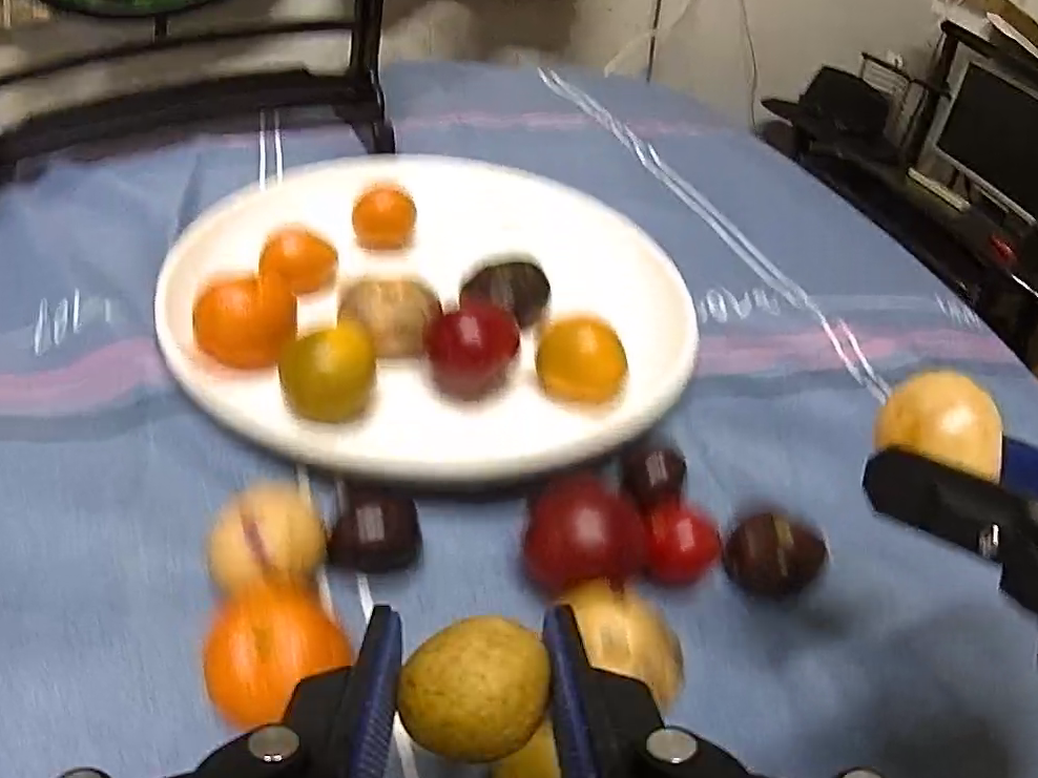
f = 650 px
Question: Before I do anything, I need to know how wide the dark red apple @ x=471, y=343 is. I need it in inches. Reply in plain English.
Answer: roughly 1.4 inches

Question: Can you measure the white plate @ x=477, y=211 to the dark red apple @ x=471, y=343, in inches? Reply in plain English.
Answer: Estimated: 6.5 inches.

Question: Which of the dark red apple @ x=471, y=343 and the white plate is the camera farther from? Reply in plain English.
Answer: The white plate is more distant.

